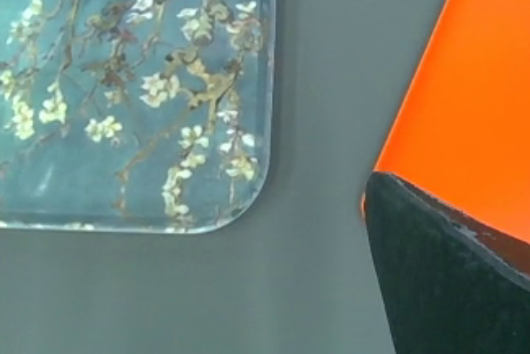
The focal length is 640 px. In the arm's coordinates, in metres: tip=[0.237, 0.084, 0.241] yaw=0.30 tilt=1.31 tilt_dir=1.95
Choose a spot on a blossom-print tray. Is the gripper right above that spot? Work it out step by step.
Blossom-print tray: at (67, 44)
Where the gripper would land: (286, 300)
Offset right in the picture ≈ -0.140 m
Offset up in the picture ≈ 0.173 m
Picture right, in the arm's axes = (cos(yaw), sin(yaw)) = (cos(0.30), sin(0.30)) = (0.955, 0.296)
Picture up, in the arm's axes = (-sin(yaw), cos(yaw)) = (-0.296, 0.955)
Move = offset right · picture right + offset up · picture up = -0.140 · (0.955, 0.296) + 0.173 · (-0.296, 0.955) = (-0.185, 0.124) m
Target = tip + move = (0.237, 0.084) + (-0.185, 0.124) = (0.052, 0.208) m
Distance to move = √((-0.185)² + 0.124²) = 0.223 m
Lined up (within 0.02 m)? 0.223 ≥ 0.02, so no
